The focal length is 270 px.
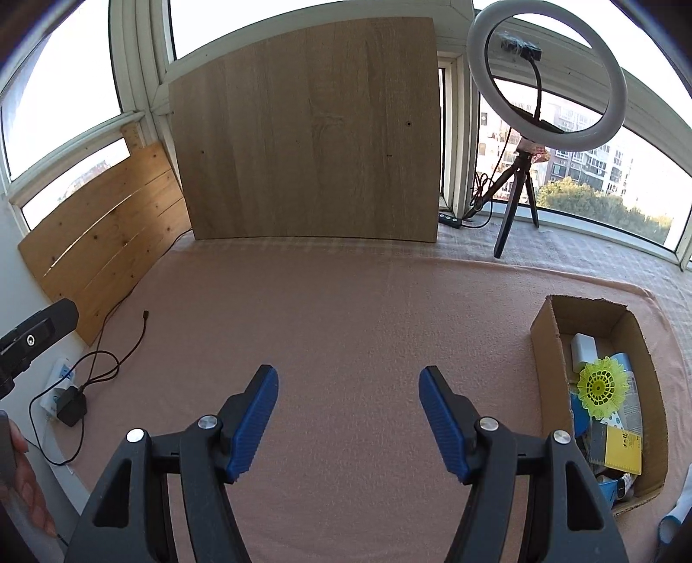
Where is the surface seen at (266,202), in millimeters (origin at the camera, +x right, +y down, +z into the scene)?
(-158, -190, 477)

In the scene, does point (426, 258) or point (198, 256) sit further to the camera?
point (198, 256)

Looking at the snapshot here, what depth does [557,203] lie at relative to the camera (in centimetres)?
45.7

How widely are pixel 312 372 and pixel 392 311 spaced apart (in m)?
0.130

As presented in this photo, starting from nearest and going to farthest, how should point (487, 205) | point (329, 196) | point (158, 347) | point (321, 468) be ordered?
1. point (321, 468)
2. point (158, 347)
3. point (329, 196)
4. point (487, 205)

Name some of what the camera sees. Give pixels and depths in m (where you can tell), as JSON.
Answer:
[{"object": "box", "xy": [546, 342], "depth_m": 0.235}, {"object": "pale cylindrical bottle", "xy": [629, 381]}, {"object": "small white block", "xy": [584, 347]}, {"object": "ring light", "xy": [547, 74]}, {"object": "flat yellow card", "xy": [623, 451]}]

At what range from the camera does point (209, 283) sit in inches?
17.25

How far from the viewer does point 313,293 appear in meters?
0.387

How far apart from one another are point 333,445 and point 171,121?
0.683 meters

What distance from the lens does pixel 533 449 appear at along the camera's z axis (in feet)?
0.198

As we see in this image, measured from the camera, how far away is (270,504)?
0.625 ft

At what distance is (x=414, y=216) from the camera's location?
0.429 metres

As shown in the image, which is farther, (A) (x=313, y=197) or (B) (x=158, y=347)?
(A) (x=313, y=197)

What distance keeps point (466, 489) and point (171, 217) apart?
31.07 inches

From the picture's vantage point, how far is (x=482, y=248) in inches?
16.72

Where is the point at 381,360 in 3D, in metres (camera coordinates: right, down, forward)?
(0.039, 0.068, 0.298)

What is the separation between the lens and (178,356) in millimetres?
326

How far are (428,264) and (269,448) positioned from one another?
0.340 metres
